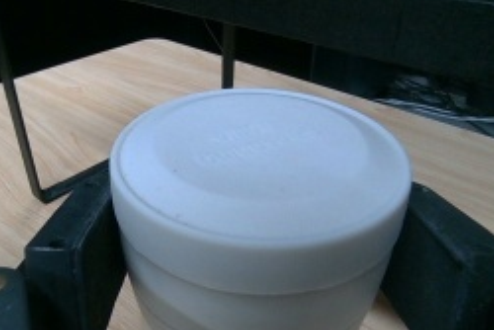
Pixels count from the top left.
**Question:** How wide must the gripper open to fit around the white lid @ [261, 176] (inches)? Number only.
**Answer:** 2

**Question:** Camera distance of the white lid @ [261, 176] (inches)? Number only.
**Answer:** 3

